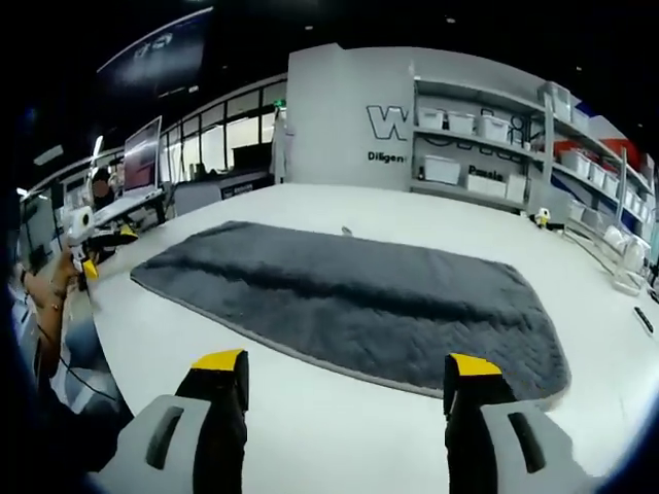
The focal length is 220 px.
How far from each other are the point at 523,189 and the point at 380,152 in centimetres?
179.5

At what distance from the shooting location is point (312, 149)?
2.65m

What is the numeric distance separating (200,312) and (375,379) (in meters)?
0.22

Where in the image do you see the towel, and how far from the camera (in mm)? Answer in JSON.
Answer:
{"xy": [350, 298], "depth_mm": 265}

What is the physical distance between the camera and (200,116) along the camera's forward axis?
3.62m

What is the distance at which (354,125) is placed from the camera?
242.4cm

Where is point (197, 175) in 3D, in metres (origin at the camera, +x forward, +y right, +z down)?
(2.180, -1.827, -1.032)

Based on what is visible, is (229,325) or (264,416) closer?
(264,416)

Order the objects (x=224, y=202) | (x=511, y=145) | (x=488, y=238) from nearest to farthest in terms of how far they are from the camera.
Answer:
(x=488, y=238)
(x=224, y=202)
(x=511, y=145)

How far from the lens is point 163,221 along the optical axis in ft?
2.07

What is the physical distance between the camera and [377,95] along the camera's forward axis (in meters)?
2.17

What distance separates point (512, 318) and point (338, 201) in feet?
2.26

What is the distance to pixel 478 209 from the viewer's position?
0.84 metres

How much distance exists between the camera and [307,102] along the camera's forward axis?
235.1 centimetres

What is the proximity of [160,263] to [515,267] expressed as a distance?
0.73 metres

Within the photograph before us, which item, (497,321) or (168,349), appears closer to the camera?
(168,349)

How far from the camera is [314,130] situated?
252.1cm

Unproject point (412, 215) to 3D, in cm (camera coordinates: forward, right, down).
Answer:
(64.3, 21.8, -12.8)
